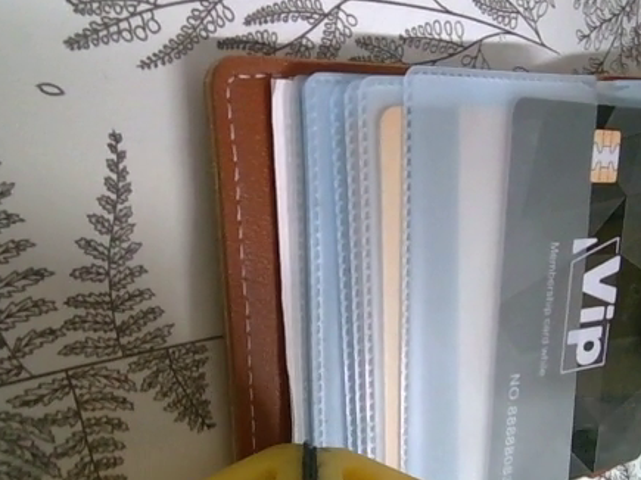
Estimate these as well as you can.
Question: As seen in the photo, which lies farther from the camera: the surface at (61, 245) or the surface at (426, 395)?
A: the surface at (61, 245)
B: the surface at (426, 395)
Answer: B

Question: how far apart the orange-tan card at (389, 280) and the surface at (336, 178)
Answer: 2.0 centimeters

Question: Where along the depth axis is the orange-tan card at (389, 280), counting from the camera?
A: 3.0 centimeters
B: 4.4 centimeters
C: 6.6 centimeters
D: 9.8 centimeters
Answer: D

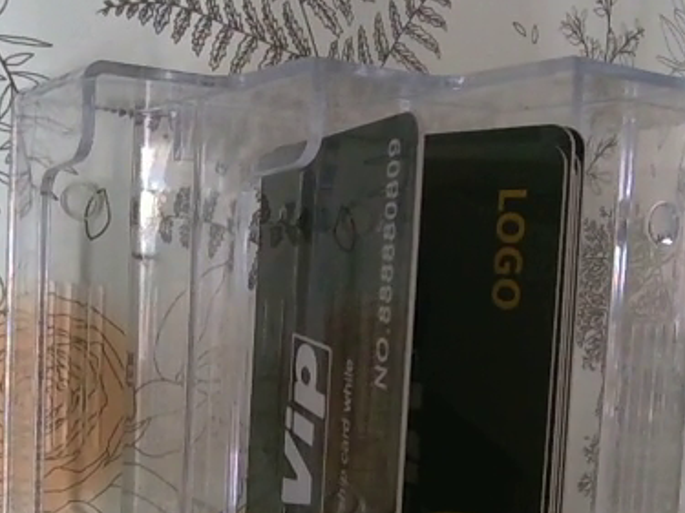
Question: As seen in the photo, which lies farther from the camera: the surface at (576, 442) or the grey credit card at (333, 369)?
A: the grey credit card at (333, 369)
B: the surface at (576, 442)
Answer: B

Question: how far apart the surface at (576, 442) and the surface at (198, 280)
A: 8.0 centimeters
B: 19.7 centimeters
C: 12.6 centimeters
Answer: C

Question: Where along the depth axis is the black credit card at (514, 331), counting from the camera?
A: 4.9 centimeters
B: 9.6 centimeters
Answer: B

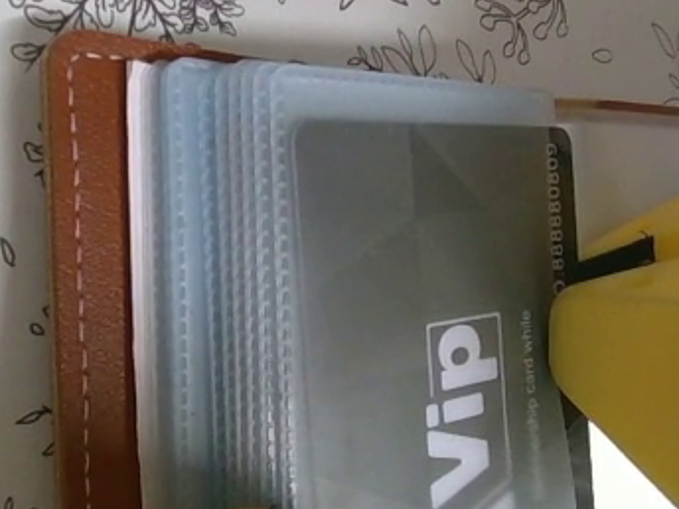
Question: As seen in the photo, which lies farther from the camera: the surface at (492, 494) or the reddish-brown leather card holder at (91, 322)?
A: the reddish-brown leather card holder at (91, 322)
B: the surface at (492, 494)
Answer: B

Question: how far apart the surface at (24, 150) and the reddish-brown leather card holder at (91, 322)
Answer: 2.2 centimeters

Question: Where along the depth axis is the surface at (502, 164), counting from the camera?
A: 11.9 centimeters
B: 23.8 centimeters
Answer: A

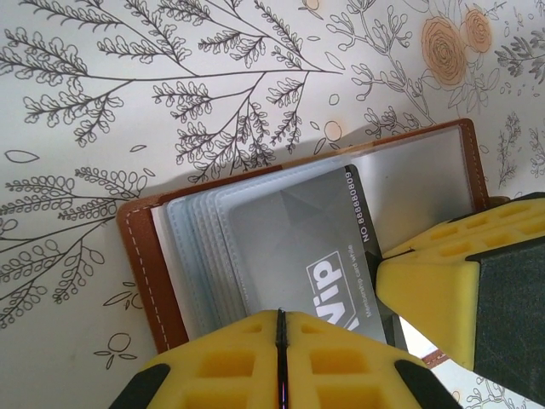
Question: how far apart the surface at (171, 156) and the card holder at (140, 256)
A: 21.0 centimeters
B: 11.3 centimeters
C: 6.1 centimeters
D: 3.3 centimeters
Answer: D

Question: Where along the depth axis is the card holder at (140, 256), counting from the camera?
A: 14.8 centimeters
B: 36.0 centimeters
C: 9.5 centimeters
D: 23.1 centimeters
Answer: C

